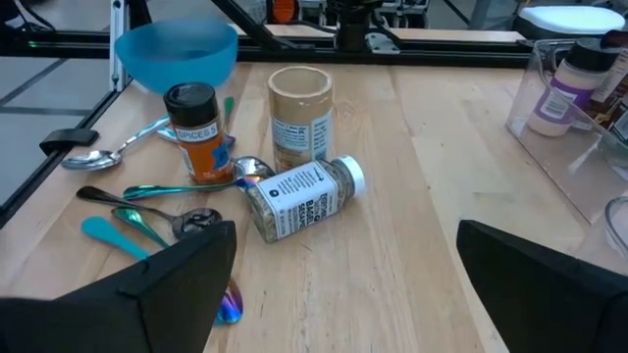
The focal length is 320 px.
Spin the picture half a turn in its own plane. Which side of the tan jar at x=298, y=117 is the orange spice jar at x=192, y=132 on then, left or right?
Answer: right
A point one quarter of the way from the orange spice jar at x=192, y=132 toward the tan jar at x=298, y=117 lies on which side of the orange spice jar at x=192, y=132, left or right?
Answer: right
